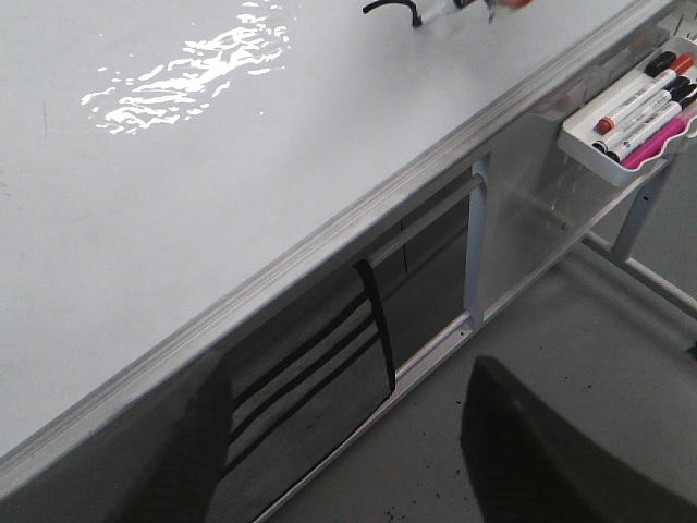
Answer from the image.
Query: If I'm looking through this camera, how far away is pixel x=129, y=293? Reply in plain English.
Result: Pixel x=129, y=293 sits about 11.0in away.
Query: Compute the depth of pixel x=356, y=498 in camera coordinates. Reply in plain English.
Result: Approximately 39.1in.
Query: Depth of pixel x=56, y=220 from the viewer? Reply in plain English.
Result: 10.2in or so.
